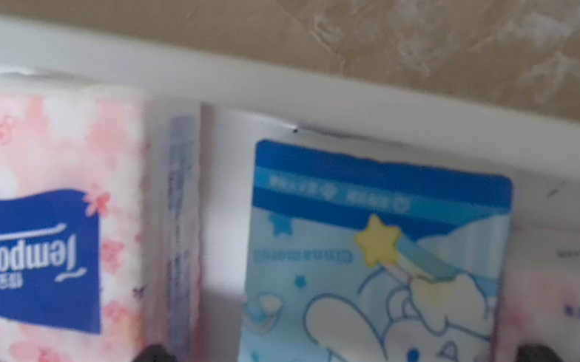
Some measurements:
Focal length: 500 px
(1) What depth does the camera see the pink packet at [43, 255] at?
Solution: 0.122 m
(2) what is distance of the light-blue cartoon packet at [373, 331] to the camera
Solution: 0.102 m
(3) Which is the far one, pixel [459, 315] or pixel [200, 7]?
Solution: pixel [200, 7]
